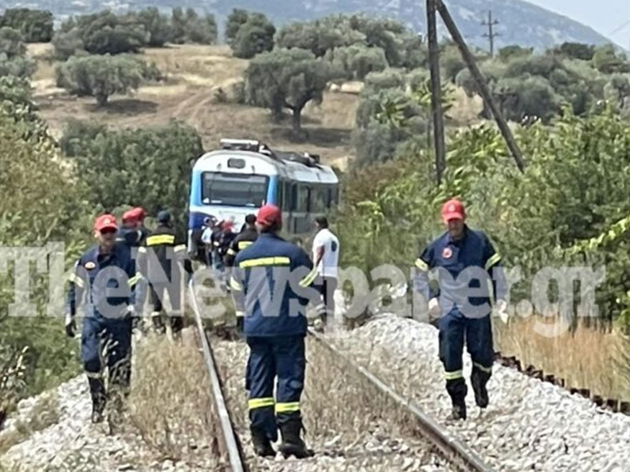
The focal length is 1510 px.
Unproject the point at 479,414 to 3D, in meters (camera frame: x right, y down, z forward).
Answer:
(1.55, 1.69, 14.28)

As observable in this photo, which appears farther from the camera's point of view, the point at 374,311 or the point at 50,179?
the point at 50,179

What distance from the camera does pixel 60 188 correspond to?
37314 millimetres

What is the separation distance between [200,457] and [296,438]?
32.9 inches

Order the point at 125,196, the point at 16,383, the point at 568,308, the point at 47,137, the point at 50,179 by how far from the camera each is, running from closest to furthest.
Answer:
the point at 16,383 → the point at 568,308 → the point at 50,179 → the point at 47,137 → the point at 125,196

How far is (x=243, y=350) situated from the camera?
20985 mm

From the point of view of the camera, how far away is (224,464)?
11735 mm

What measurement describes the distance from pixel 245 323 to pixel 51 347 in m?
7.54

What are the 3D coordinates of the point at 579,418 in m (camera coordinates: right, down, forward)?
(2.33, 1.61, 13.28)

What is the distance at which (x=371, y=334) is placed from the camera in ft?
72.6

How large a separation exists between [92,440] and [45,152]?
2629 centimetres

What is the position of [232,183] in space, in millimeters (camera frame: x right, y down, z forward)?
(-2084, -1344, 38313)

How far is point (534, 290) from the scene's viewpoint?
22359 mm

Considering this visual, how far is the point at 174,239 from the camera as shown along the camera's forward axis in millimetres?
21829

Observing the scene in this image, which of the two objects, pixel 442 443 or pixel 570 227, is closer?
pixel 442 443

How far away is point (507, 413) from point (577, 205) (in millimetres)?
9671

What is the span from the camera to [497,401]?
14921mm

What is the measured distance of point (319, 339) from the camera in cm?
2037

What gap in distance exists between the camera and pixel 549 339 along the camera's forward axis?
18.6m

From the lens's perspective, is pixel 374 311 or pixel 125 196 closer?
pixel 374 311

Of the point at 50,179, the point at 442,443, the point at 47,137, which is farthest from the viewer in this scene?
the point at 47,137

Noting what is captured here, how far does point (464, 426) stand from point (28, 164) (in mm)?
24115

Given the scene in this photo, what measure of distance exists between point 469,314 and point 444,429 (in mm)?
1195
